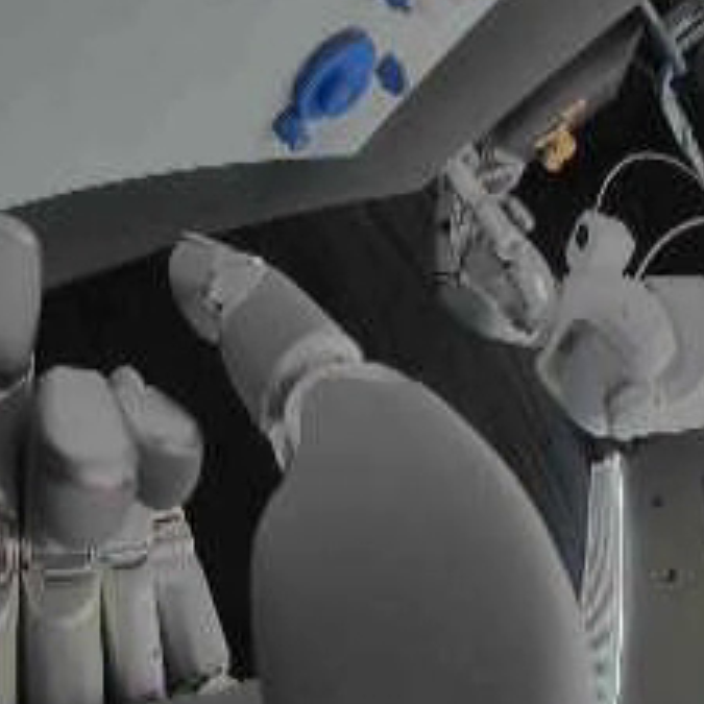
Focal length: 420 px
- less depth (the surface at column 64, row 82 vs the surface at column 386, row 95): surface at column 64, row 82
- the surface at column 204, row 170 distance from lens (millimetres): 280
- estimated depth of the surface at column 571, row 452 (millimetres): 2582
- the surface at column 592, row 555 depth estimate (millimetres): 2419
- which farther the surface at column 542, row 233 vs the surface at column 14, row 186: surface at column 542, row 233
